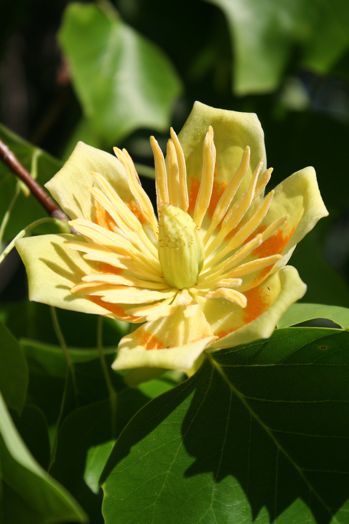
what is distance of the green carpel cone to the camera
(1) 19 centimeters
(2) 71 centimeters
(3) 10 centimeters
(4) 37 centimeters
-> 1
Quick check: how far is the petal with orange marking at [225, 148] from the tulip tree flower at [179, 247]?
(1) 14 centimeters
(2) 7 centimeters
(3) 3 centimeters
-> 3
What's the camera's distance to the tulip tree flower?
(1) 35 centimeters
(2) 19 centimeters
-> 2
Compute the depth of the petal with orange marking at [225, 148] in camera coordinates.
(1) 32 centimeters
(2) 13 centimeters
(3) 8 centimeters
(4) 20 centimeters
-> 4
Please estimate how far the spot at pixel [210, 313] lies from the green carpel cone at [179, 248]. No need to be exact.
-> 2 centimeters
What's the range from the camera to the spot at pixel [210, 313]?
(1) 19 centimeters
(2) 14 centimeters
(3) 10 centimeters
(4) 27 centimeters
-> 1
